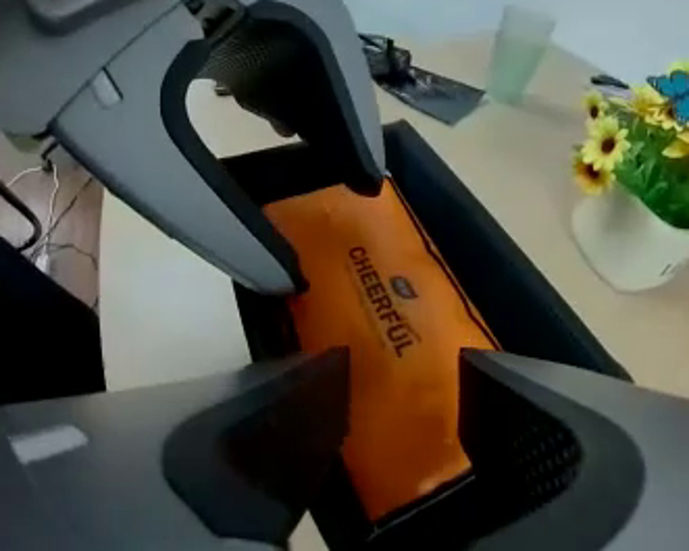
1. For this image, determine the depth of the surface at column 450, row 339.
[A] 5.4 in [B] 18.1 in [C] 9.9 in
[A] 5.4 in
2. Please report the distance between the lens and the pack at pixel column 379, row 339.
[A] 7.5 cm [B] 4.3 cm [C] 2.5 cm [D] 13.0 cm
[D] 13.0 cm
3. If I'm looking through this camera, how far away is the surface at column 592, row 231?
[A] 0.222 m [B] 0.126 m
[A] 0.222 m
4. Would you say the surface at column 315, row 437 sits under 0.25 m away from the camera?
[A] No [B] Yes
[B] Yes
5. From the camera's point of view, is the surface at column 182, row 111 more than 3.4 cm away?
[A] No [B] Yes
[B] Yes
